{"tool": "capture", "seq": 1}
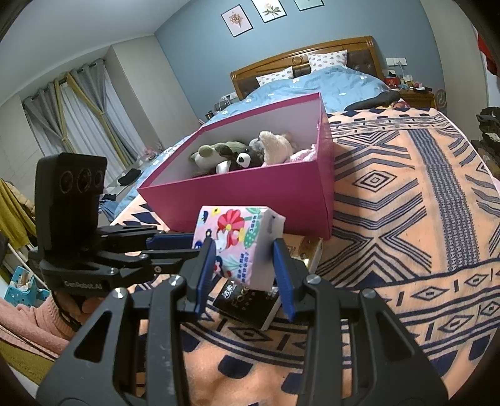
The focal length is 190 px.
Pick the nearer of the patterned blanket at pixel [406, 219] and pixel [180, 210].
the patterned blanket at pixel [406, 219]
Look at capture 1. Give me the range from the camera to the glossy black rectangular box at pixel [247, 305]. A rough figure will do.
16cm
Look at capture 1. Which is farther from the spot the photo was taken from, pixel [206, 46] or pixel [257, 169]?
pixel [206, 46]
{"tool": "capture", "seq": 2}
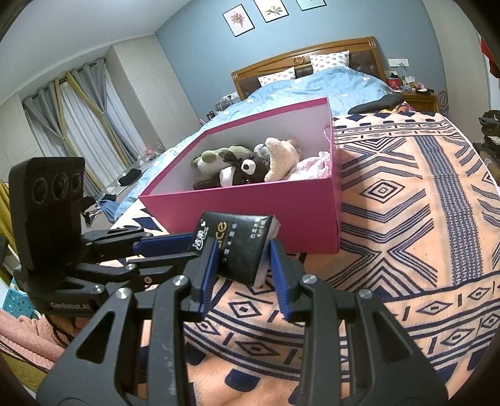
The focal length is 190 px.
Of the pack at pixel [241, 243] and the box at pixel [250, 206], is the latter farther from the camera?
yes
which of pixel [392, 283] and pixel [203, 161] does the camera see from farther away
pixel [203, 161]
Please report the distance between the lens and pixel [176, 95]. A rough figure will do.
241cm
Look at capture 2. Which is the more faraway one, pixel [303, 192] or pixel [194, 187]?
pixel [194, 187]
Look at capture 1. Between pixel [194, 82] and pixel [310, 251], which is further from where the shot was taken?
pixel [194, 82]
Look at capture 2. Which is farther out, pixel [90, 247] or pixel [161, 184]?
pixel [161, 184]
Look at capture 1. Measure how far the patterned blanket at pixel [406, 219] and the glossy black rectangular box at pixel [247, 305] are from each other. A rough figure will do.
20cm
